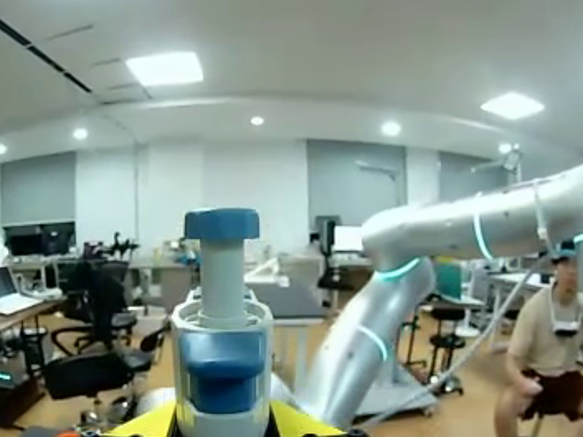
**Camera distance of the spot at pixel column 177, row 79? I need it in m. Just the number.**
3.03

**I need to know which of the spot at pixel column 37, row 419 and the spot at pixel column 27, row 169 is farther from the camera.**
spot at pixel column 27, row 169

**The spot at pixel column 312, row 45 or the spot at pixel column 137, row 185, which one's closer?**
spot at pixel column 312, row 45

**Give the depth of the spot at pixel column 349, row 281 relative to the camera. I need it in m. Just the number.**
5.00

**How far is the spot at pixel column 27, row 169 from the spot at pixel column 37, row 419? I need it in m. Just the number.**
4.74

**Checking: how far is the spot at pixel column 312, row 45 from the spot at pixel column 326, row 154? I need it in m. Just the number.**
2.84

